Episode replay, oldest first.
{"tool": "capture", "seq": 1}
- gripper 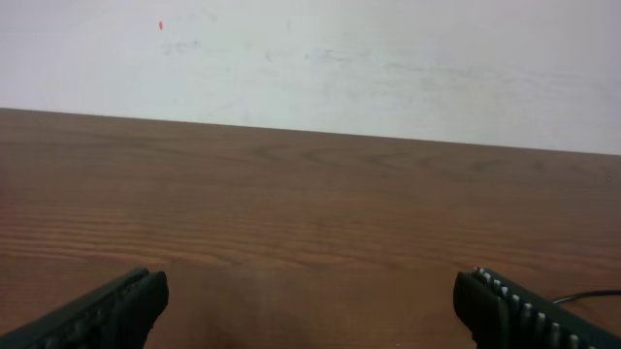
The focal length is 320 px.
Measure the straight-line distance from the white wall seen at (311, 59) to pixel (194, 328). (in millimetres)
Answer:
around 459 millimeters
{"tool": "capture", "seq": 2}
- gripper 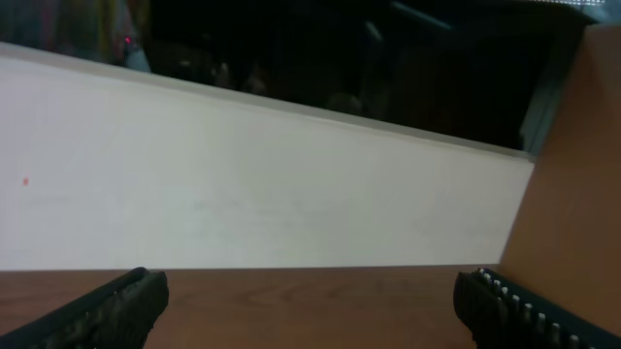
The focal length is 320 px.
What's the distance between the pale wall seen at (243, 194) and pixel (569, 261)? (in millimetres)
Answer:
around 914 millimeters
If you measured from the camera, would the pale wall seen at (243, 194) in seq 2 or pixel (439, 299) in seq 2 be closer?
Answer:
the pale wall seen at (243, 194) in seq 2
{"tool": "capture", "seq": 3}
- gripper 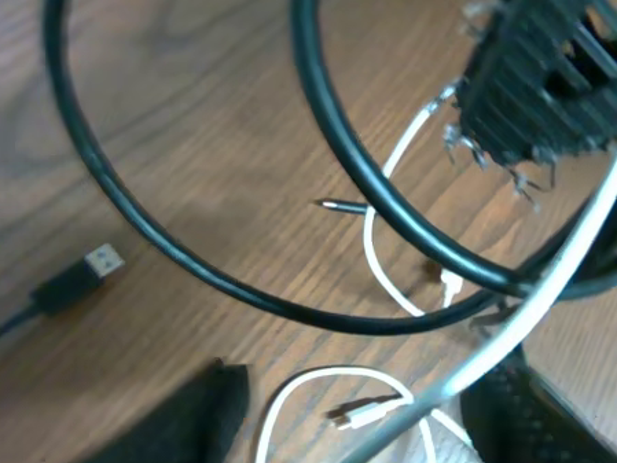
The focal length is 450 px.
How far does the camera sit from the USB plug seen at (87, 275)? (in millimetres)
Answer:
around 228 millimeters
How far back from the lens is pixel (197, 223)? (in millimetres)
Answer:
around 249 millimeters
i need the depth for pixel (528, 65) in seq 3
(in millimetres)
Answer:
around 72 millimeters
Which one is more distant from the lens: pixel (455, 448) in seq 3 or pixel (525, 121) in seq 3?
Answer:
pixel (455, 448) in seq 3
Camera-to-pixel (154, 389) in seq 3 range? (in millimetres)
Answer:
around 219 millimeters
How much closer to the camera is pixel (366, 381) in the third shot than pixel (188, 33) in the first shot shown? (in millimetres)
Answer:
296 millimeters
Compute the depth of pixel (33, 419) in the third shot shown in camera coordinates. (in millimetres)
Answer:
around 211 millimeters
